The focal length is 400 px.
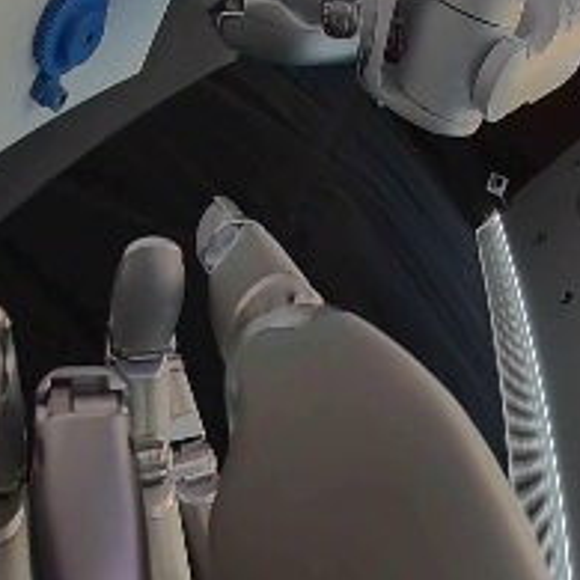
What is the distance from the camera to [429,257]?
74.88 inches

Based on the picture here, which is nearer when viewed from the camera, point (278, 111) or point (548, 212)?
point (278, 111)

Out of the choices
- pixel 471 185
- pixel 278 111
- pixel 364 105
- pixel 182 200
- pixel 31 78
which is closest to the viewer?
pixel 31 78

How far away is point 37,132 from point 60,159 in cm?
7.0

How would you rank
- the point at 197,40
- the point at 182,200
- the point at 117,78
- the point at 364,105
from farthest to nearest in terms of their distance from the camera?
the point at 364,105 → the point at 182,200 → the point at 197,40 → the point at 117,78

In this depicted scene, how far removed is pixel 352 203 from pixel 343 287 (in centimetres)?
40.7

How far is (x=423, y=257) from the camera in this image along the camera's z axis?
1851mm

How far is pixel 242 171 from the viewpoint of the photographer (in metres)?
1.18

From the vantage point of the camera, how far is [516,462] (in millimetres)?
1507

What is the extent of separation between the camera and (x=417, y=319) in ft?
5.03

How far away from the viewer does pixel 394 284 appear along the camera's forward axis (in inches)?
59.83

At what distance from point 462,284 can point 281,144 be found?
4.103 feet

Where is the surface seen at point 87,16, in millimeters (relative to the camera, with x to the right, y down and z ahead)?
(-125, -145, 220)

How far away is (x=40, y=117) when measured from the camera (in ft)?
0.88

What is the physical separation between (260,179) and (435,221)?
4.435 feet

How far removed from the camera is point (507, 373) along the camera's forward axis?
1.87 meters

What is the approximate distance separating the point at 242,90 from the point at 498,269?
1824 mm

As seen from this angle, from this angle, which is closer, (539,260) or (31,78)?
(31,78)

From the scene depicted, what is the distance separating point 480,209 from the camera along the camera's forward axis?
283.9 cm

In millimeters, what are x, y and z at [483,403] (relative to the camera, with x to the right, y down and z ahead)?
(875, 382, 1658)

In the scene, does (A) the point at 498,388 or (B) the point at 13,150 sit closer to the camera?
(B) the point at 13,150

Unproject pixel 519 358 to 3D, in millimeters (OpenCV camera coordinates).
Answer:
(1176, 245, 1862)

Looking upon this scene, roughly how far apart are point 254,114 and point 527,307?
1655 mm
